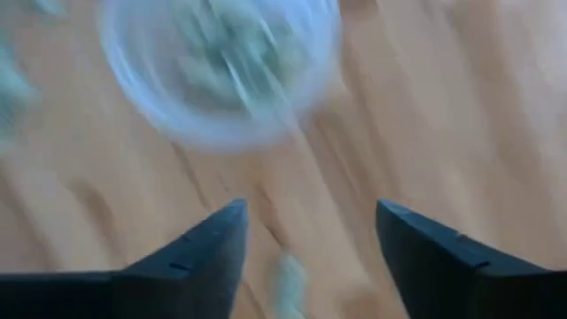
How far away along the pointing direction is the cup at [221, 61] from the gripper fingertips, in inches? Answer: 5 inches.
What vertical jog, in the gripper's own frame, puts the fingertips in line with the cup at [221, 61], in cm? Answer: Up: 5 centimetres.
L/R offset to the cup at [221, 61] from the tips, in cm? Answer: Left: 6 centimetres.
